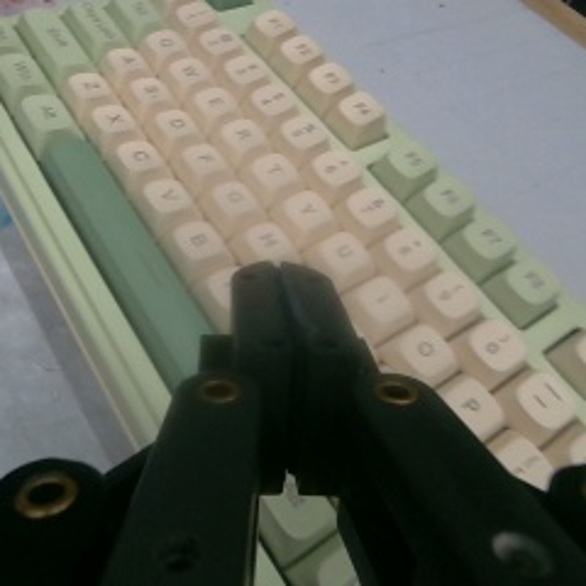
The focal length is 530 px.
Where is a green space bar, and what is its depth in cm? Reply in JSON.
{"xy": [157, 301], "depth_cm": 14.5}
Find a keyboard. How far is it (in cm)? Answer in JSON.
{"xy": [194, 152], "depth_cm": 17.7}
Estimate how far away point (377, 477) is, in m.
0.066
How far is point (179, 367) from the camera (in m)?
0.135
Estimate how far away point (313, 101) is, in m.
0.203
